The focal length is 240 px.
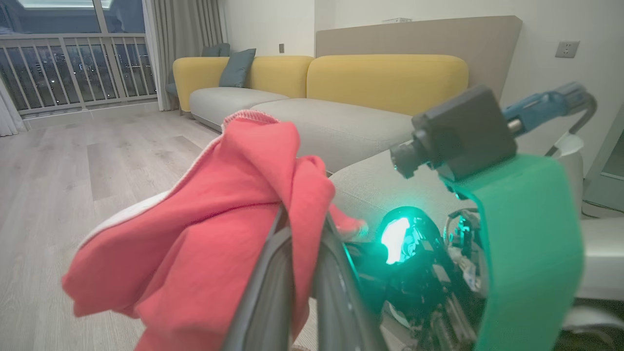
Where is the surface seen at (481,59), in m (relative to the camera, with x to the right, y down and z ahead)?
(1.033, -0.655, 1.387)

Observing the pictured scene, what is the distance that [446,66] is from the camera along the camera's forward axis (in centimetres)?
133.4

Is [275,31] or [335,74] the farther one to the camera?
[275,31]

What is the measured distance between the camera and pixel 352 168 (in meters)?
0.724

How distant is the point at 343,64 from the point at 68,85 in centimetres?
345.6

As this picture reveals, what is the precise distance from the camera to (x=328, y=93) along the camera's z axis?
1.970 meters

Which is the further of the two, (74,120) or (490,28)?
(74,120)

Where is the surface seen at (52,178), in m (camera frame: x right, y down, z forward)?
(-1.662, 0.064, 1.468)

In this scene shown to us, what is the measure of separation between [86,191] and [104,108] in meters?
2.341

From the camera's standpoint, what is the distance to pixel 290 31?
2.629 m

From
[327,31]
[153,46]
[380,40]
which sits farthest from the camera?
[153,46]

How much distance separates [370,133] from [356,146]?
8.8 cm

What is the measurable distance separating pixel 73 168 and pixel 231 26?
2867mm

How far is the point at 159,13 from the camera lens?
3070 mm

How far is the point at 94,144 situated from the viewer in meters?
2.079

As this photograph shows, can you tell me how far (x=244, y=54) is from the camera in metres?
2.720

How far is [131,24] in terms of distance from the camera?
3.210 metres

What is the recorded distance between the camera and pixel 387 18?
2120 millimetres

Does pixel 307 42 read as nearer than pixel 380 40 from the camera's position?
No

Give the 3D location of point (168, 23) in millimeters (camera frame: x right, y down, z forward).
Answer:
(-1912, -1973, 3170)

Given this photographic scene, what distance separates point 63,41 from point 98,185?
2742 mm

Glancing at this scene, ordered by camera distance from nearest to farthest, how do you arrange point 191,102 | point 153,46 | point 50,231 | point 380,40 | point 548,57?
point 50,231 → point 548,57 → point 380,40 → point 191,102 → point 153,46

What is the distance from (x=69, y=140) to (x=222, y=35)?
2531 mm
